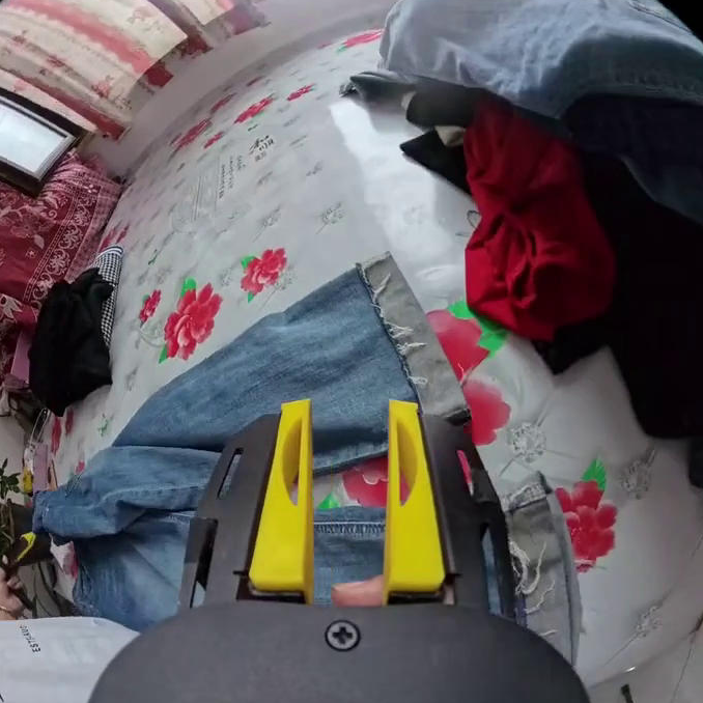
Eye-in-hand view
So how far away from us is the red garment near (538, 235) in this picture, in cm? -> Approximately 20.5 cm.
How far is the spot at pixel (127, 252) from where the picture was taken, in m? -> Around 0.696 m.
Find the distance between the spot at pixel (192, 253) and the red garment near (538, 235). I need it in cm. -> Estimated: 54.1 cm.
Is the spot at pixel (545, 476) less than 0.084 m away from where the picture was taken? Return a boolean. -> false
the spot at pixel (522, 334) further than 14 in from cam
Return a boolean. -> false
